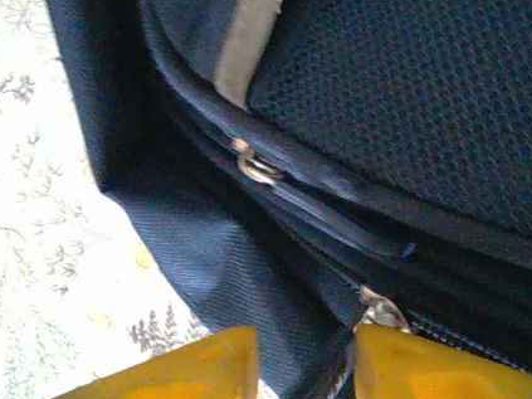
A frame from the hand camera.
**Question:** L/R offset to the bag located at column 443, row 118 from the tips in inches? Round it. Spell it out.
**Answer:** right one inch

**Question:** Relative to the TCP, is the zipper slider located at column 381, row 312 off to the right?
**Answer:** yep

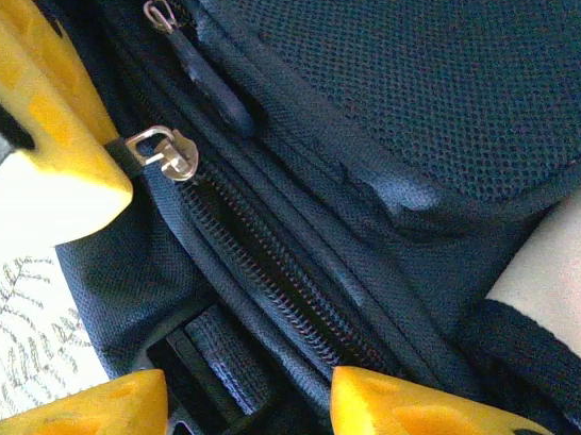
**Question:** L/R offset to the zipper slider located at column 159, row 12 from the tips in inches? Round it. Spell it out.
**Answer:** left one inch

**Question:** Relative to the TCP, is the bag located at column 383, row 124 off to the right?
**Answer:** yep

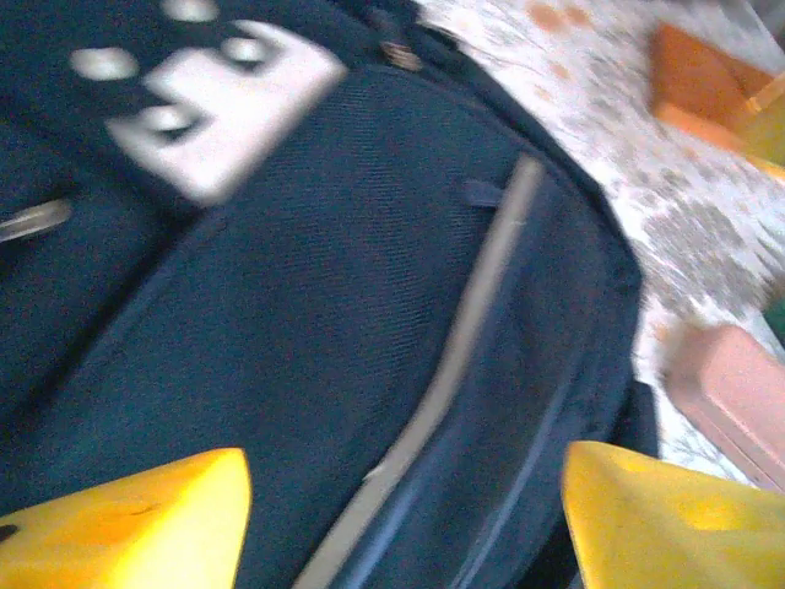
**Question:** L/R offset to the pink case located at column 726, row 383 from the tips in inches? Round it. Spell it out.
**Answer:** right eight inches

